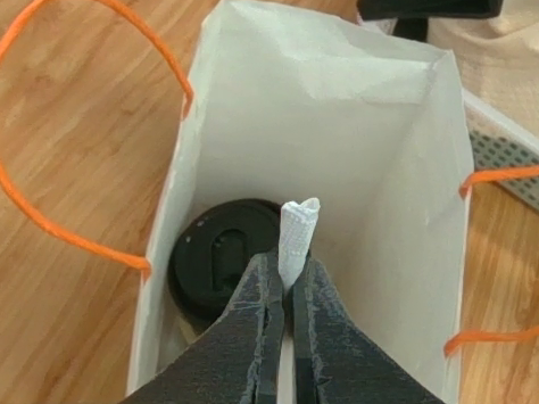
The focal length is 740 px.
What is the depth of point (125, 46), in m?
0.658
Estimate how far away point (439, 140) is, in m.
0.353
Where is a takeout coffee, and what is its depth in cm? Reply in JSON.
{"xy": [224, 261], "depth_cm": 44.5}
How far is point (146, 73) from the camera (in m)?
0.648
